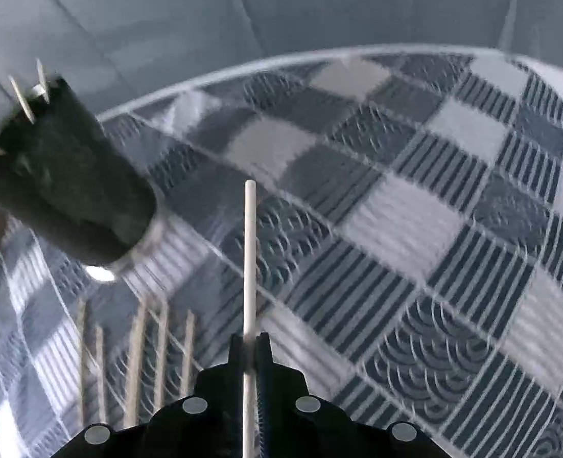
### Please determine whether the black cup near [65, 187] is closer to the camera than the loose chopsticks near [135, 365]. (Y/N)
Y.

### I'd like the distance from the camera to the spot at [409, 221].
0.233 metres.

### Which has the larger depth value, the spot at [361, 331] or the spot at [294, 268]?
The spot at [294, 268].

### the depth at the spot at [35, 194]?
0.166 metres.

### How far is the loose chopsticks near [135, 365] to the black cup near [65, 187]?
0.148 metres.

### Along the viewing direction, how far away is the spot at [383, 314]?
0.202 metres.

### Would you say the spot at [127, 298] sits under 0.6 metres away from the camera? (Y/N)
Y.

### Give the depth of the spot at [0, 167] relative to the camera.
0.137 metres.

